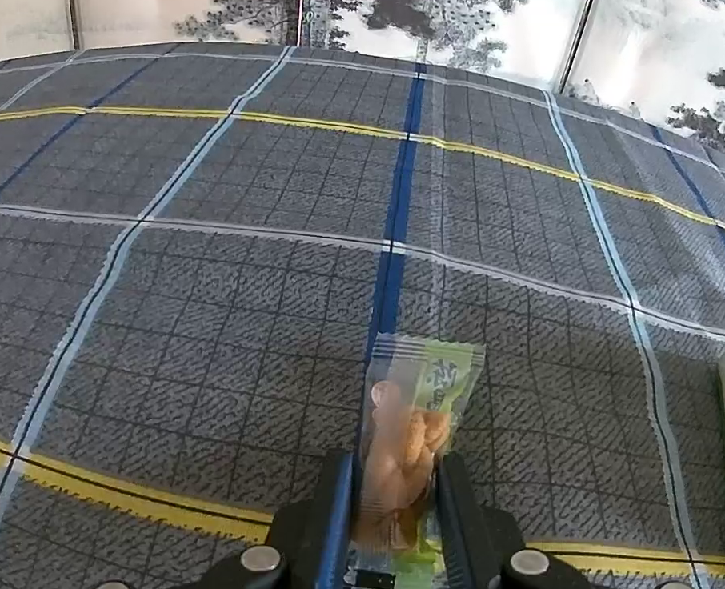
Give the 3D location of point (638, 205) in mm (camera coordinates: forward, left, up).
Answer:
(253, -160, 55)

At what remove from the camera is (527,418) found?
0.14 m

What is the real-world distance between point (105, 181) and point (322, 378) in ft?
0.51

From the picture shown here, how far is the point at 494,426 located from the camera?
140mm

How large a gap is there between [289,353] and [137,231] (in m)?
0.09

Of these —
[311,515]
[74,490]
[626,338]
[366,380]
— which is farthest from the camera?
[626,338]

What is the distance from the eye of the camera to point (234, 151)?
239 millimetres

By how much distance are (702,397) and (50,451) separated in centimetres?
22.8

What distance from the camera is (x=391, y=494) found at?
107mm

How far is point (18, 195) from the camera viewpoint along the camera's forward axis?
203 mm

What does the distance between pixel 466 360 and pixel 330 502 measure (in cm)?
5.7

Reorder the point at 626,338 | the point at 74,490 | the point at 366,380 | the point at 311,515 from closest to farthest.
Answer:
1. the point at 311,515
2. the point at 74,490
3. the point at 366,380
4. the point at 626,338

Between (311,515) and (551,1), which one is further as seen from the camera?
(551,1)

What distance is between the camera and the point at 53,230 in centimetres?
18.6

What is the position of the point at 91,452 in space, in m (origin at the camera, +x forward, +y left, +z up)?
(0.120, 0.078, -0.043)

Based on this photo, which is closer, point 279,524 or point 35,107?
point 279,524

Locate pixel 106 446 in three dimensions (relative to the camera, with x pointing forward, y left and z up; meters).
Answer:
(0.122, 0.074, -0.042)

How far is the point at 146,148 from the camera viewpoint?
23.7cm

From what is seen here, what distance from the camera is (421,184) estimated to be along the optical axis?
0.23 m

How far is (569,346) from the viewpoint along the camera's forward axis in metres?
0.17

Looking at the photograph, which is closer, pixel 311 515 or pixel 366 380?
pixel 311 515

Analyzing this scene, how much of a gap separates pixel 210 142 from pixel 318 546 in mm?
221

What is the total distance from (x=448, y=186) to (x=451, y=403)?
138 millimetres
